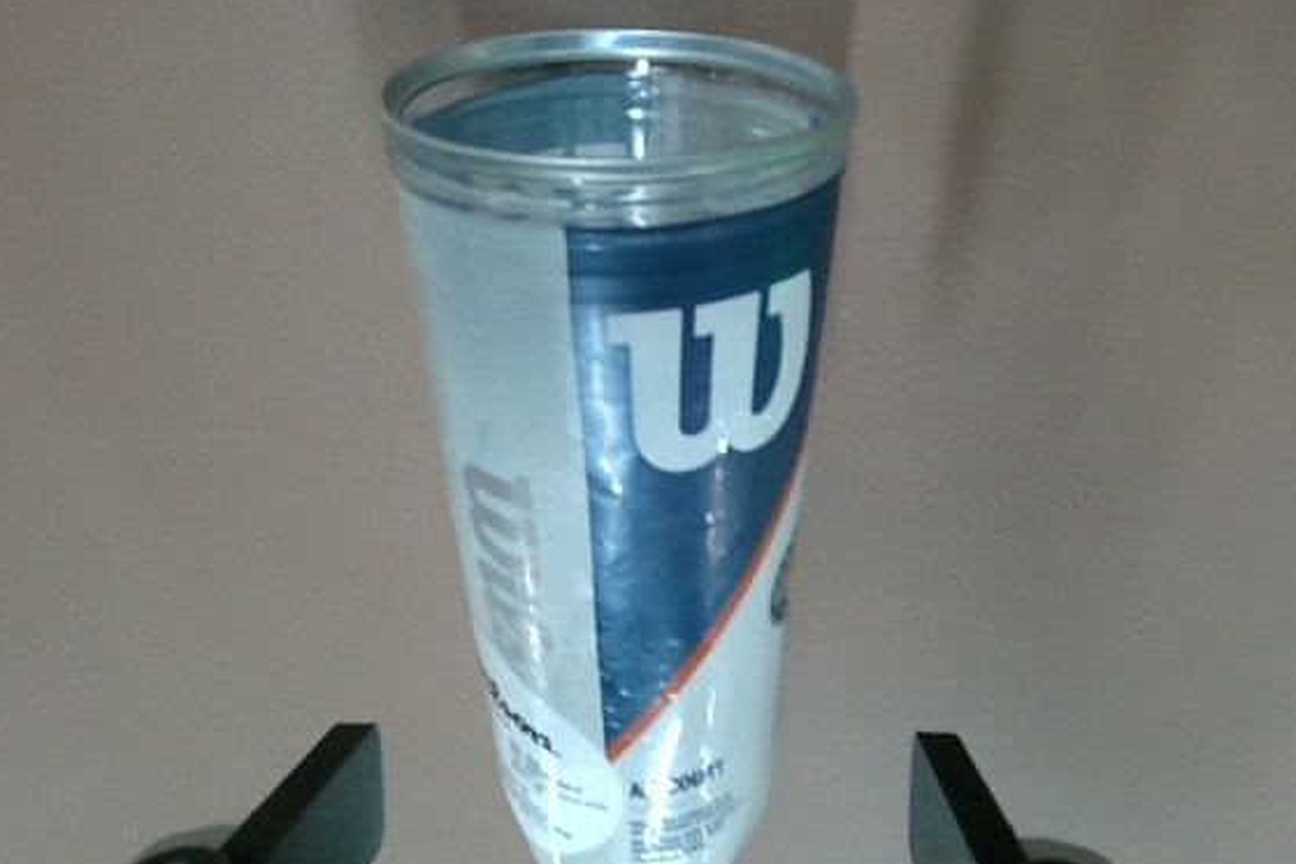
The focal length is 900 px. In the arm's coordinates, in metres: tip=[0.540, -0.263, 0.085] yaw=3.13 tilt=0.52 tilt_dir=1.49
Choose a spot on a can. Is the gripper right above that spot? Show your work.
Can: at (616, 196)
Going straight down, the gripper lands at: (655, 698)
Offset right in the picture ≈ 0.001 m
Offset up in the picture ≈ 0.104 m
Picture right, in the arm's axes = (cos(yaw), sin(yaw)) = (cos(3.13), sin(3.13)) = (-1.000, 0.012)
Picture up, in the arm's axes = (-sin(yaw), cos(yaw)) = (-0.012, -1.000)
Move = offset right · picture right + offset up · picture up = 0.001 · (-1.000, 0.012) + 0.104 · (-0.012, -1.000) = (-0.002, -0.104) m
Target = tip + move = (0.540, -0.263) + (-0.002, -0.104) = (0.538, -0.367) m
Distance to move = √((-0.002)² + (-0.104)²) = 0.104 m
Lined up (within 0.02 m)? 0.104 ≥ 0.02, so no
